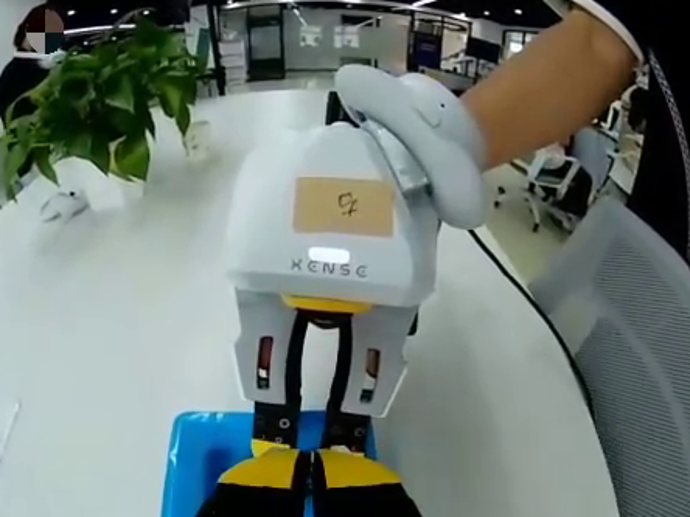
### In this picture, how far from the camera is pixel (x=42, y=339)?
That's 0.246 m.

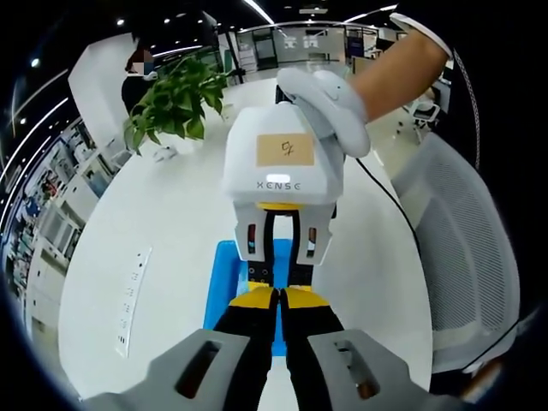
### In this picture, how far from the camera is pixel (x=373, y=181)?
That's 0.380 m.

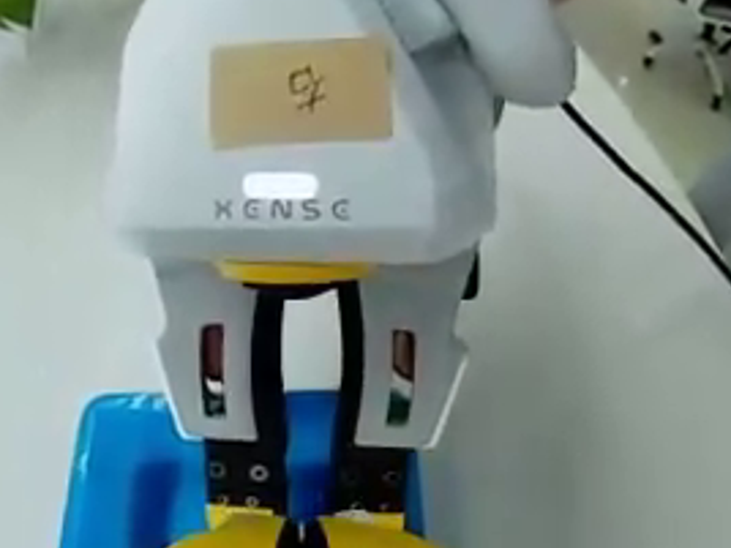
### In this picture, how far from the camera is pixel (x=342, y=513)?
That's 0.152 m.

